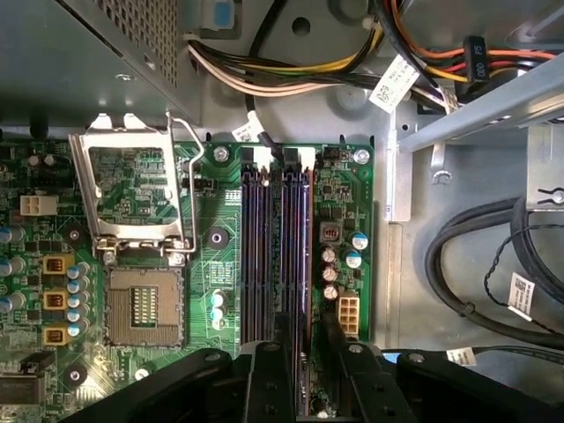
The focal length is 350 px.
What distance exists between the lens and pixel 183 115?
16.0cm

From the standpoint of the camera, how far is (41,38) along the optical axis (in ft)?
0.279

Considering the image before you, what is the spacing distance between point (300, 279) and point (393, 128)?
0.308 feet

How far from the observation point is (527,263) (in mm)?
166

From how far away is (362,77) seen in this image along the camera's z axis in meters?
0.175

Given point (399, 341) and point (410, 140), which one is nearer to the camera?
point (410, 140)

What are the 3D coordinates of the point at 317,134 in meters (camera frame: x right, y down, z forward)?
(0.019, -0.044, 0.189)

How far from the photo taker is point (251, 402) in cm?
8.2

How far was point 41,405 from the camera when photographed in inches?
7.24

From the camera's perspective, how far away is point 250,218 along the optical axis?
0.574 feet

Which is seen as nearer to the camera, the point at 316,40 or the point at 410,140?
the point at 410,140

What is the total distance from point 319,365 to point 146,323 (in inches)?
3.63

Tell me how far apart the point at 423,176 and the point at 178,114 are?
13.3cm

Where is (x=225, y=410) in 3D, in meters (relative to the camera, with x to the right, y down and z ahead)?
(-0.017, 0.058, 0.104)

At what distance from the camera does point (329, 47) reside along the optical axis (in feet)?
0.613

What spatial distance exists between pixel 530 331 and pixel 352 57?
6.45 inches

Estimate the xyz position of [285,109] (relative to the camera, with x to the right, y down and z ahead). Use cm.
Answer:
(0.2, -5.7, 18.7)

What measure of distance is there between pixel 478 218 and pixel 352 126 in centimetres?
8.3

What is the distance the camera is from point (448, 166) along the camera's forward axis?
0.194 m

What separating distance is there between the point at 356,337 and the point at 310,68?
0.137 metres
